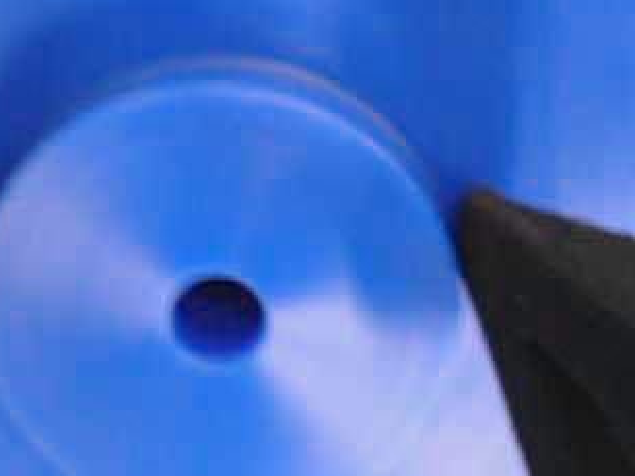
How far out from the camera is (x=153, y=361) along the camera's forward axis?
0.541ft

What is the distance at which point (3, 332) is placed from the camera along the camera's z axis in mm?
162

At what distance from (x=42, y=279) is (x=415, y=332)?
46 millimetres

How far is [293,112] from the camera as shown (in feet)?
0.495

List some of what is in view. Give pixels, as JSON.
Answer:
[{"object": "large gear", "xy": [234, 200]}]

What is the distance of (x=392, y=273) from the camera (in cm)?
16.1

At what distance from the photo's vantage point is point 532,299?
0.453ft

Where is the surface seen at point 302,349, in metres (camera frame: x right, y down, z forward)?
(-0.002, 0.014, 0.165)

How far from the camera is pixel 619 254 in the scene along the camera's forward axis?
131 millimetres

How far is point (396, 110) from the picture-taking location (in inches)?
6.50

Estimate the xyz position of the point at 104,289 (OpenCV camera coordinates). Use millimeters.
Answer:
(-26, 6, 160)

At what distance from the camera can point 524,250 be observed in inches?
5.49

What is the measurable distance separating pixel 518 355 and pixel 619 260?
0.86 inches
